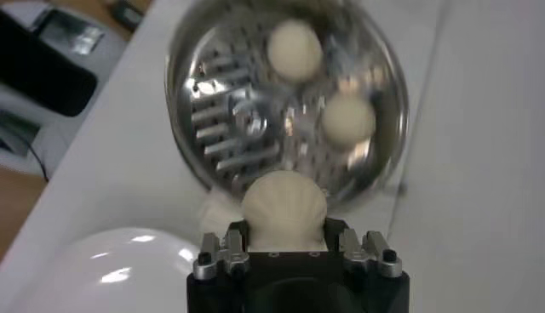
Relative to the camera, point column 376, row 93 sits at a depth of 39.1 cm.
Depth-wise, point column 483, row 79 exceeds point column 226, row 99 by 13.6 cm.
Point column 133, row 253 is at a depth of 43.2 cm.
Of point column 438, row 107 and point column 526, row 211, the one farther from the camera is point column 438, row 107.
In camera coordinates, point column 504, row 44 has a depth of 49.9 cm.
